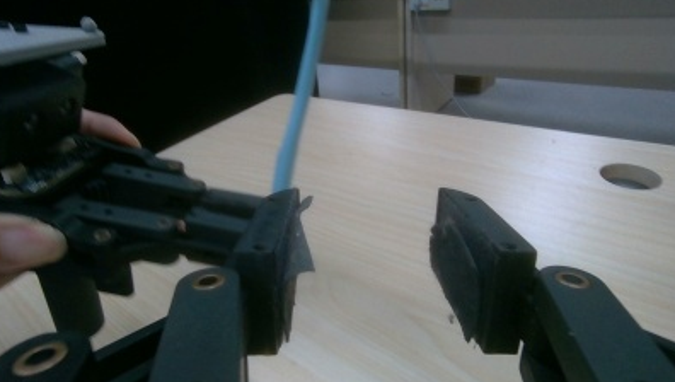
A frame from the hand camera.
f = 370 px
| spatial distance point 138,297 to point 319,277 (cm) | 15.2 |
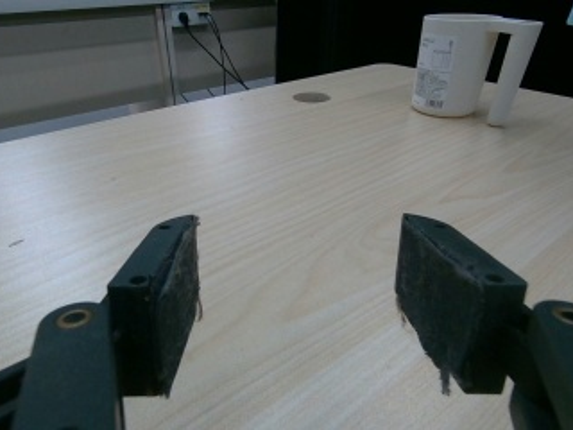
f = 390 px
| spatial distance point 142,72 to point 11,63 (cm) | 41.6 |
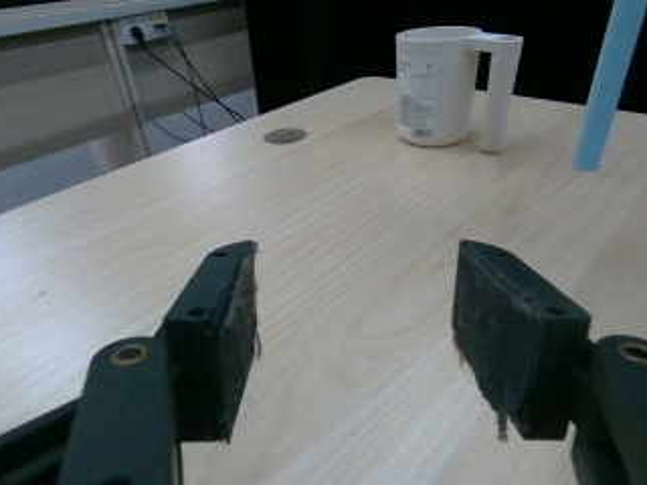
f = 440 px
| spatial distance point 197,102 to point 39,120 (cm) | 52.2 |
